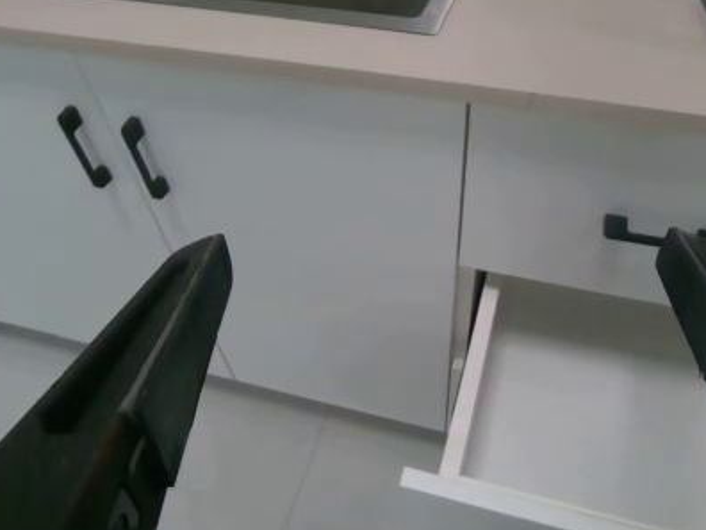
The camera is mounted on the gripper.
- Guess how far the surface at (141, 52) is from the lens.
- 21.2 in
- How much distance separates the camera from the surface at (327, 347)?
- 34.5 in
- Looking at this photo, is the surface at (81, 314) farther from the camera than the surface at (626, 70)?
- yes
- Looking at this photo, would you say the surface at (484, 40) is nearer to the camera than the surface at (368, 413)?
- yes
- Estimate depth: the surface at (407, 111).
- 20.3 in
